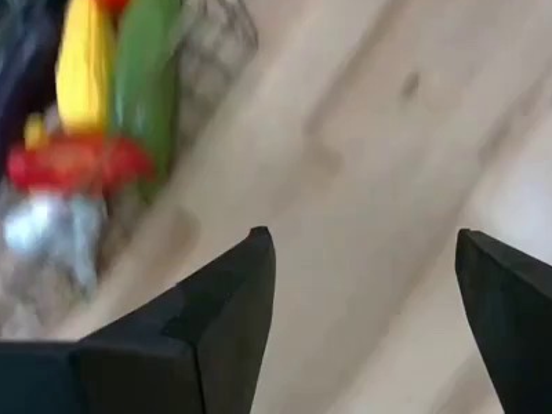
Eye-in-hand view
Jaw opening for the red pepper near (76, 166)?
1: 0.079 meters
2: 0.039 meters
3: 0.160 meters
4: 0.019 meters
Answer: 2
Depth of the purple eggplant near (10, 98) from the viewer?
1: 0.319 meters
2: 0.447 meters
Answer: 1
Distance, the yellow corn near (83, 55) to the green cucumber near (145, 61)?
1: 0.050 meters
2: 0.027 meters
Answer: 1
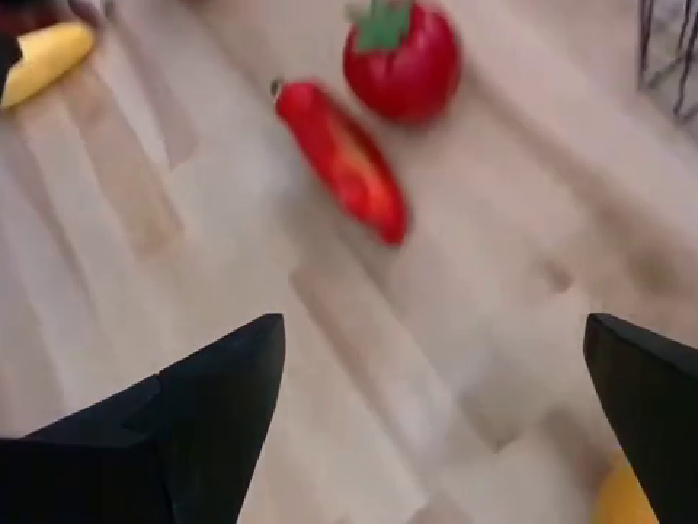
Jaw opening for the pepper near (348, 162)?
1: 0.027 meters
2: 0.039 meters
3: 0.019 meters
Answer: 2
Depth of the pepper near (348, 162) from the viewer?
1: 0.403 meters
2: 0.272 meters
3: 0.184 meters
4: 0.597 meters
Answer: 2
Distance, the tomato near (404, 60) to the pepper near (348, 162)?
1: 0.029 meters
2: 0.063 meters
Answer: 2
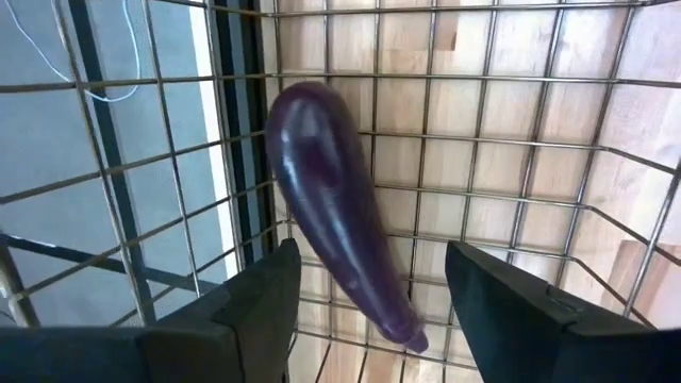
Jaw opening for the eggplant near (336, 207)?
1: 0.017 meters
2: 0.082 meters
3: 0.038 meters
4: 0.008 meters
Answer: 3
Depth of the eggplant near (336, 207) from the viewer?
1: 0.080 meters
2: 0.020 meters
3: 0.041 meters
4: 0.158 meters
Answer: 4
